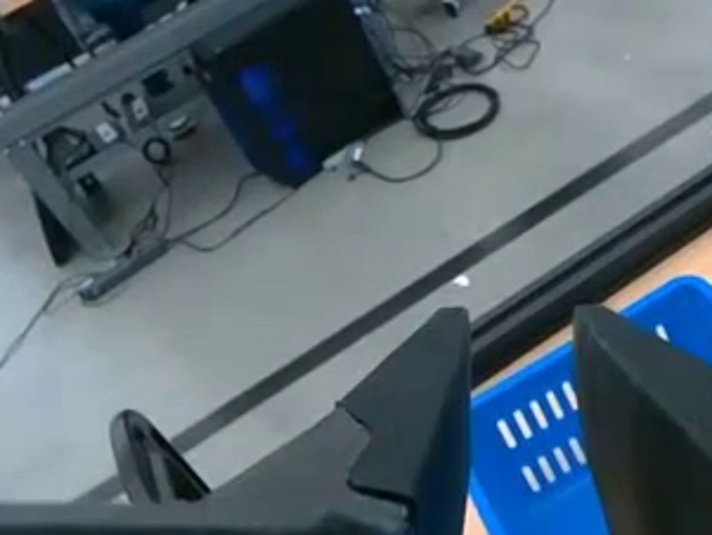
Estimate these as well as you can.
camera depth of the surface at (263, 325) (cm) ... 197
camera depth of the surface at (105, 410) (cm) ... 200
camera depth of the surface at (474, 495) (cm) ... 26
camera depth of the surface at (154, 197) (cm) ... 283
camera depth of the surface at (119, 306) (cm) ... 236
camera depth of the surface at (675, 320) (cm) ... 28
